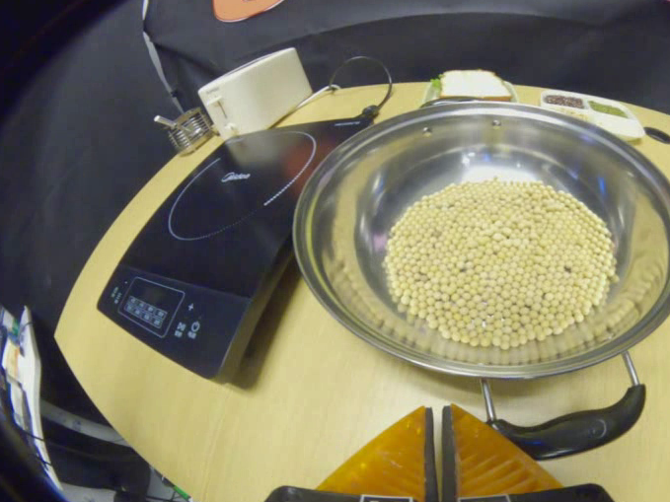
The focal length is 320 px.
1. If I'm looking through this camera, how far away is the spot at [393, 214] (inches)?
11.5in
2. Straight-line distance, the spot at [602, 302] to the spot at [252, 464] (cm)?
30.4cm
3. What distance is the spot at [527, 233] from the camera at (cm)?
23.0cm
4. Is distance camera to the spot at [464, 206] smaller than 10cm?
nope
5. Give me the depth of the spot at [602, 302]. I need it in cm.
16.4cm
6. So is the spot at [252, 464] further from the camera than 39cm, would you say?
nope
